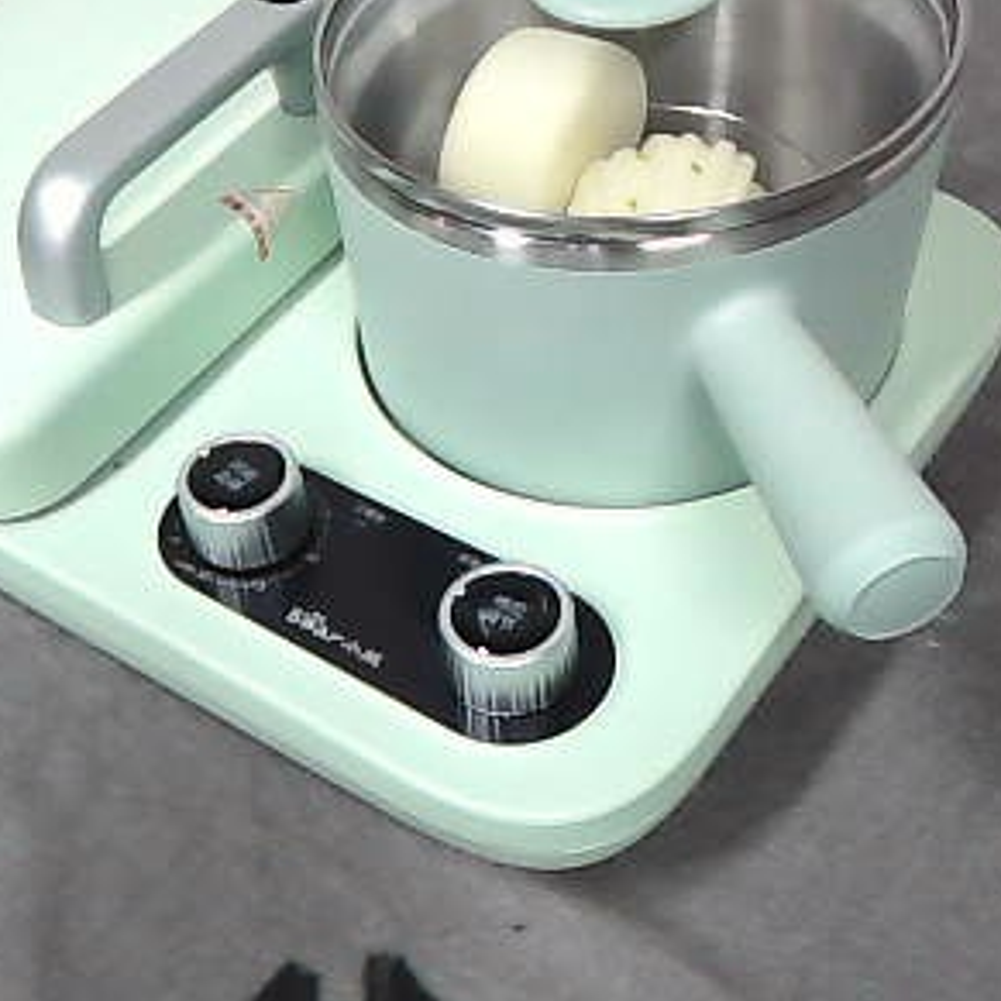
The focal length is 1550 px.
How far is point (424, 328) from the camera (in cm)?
38.7
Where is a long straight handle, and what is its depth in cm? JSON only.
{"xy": [875, 545], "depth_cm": 30.9}
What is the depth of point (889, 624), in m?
0.322
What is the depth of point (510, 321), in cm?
36.6
